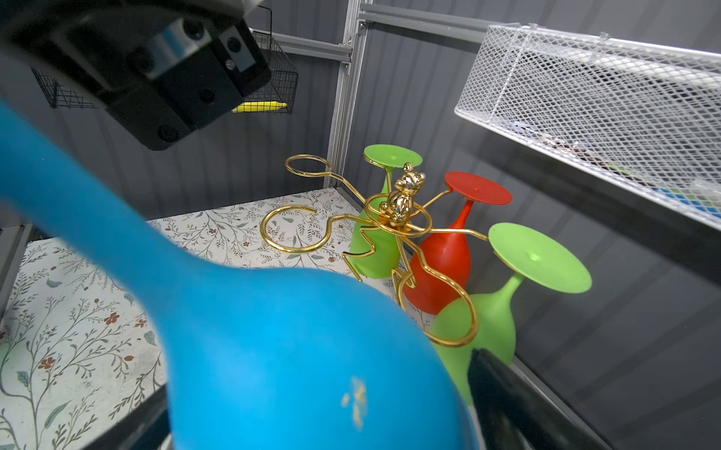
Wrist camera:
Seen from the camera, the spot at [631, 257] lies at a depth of 35 centimeters.
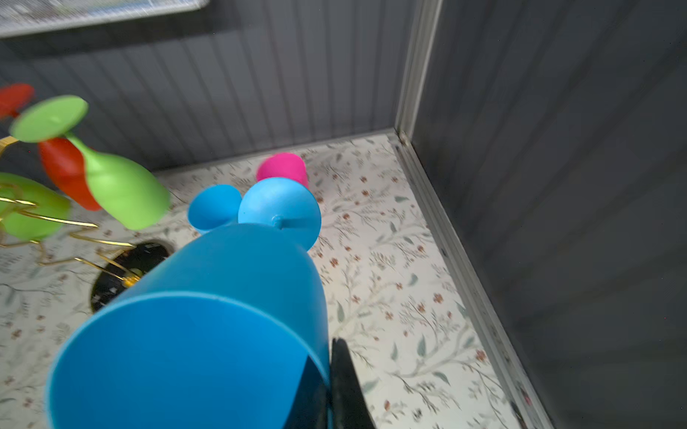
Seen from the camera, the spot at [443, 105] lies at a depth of 53 centimeters.
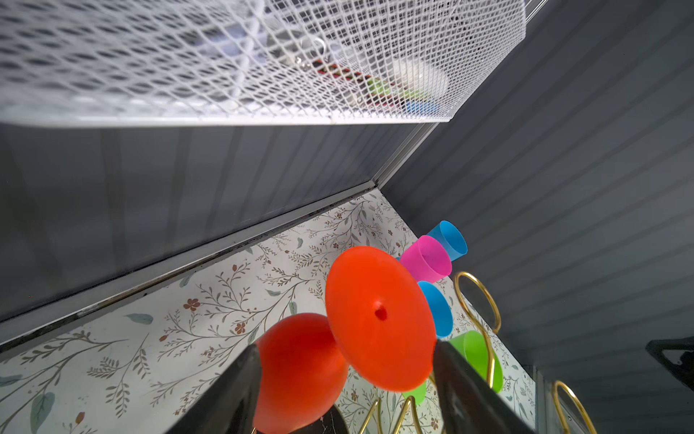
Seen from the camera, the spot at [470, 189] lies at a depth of 72 centimeters.
